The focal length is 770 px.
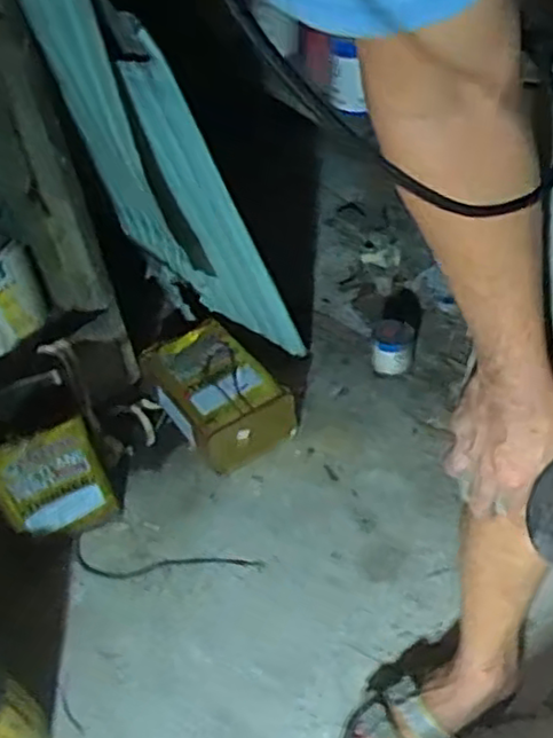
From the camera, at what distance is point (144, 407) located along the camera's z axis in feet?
4.495

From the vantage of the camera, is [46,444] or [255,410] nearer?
[46,444]

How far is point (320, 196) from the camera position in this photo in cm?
182.9

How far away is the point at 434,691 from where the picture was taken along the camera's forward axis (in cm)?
91.4

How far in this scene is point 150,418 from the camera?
53.55 inches

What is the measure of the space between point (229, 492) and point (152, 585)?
0.198 m

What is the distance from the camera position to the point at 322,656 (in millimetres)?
1043

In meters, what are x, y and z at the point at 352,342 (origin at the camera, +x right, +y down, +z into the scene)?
(0.150, -0.051, 1.525)

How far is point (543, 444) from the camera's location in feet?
1.882

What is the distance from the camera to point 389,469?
1.259 meters

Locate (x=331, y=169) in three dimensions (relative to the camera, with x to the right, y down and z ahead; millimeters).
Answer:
(129, -461, 1831)

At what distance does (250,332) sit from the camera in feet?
4.822

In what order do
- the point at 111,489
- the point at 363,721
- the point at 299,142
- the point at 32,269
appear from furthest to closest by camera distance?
1. the point at 299,142
2. the point at 32,269
3. the point at 111,489
4. the point at 363,721

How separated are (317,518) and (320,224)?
2.584ft

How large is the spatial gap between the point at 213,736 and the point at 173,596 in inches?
8.69

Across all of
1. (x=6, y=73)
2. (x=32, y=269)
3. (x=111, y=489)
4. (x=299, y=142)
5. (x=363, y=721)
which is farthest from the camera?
(x=299, y=142)

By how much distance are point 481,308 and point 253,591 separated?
2.427 ft

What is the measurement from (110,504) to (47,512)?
95 mm

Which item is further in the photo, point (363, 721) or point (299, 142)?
point (299, 142)

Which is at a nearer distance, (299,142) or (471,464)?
(471,464)

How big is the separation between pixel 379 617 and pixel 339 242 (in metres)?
0.872

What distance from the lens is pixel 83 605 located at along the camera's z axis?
1.118 meters

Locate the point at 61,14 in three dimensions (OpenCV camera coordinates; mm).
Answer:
(-257, -421, 966)
